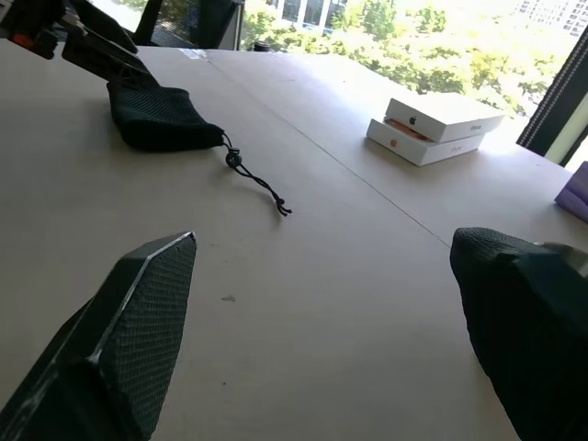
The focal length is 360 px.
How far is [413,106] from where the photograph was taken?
48.0cm

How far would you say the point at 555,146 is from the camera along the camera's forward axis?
0.77 metres

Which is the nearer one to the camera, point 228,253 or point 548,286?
point 548,286

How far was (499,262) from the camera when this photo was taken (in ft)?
0.24

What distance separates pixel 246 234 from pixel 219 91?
332mm

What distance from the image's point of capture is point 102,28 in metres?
0.33

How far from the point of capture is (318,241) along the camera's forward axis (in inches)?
11.88

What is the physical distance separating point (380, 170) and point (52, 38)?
34.1 centimetres

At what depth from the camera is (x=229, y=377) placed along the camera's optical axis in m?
0.19

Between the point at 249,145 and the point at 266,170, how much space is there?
5.6 centimetres

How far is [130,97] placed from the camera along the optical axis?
376 millimetres

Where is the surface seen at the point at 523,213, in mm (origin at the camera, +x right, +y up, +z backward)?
(275, 8, -420)

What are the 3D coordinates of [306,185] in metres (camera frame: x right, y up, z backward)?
(0.019, 0.036, -0.372)

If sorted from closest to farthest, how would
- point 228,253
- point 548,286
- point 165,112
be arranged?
point 548,286 → point 228,253 → point 165,112

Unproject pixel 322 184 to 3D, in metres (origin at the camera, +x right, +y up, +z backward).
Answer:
(0.037, 0.037, -0.381)

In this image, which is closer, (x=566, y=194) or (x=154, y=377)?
(x=154, y=377)

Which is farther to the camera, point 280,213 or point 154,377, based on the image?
point 280,213

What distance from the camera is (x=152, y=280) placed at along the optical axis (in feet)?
0.24

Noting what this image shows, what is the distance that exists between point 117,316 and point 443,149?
0.49m

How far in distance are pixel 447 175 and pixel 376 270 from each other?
0.781 feet

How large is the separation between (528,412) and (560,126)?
2.872 ft

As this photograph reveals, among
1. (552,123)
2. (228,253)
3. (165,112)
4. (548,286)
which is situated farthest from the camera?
(552,123)

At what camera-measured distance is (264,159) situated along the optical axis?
39.6cm
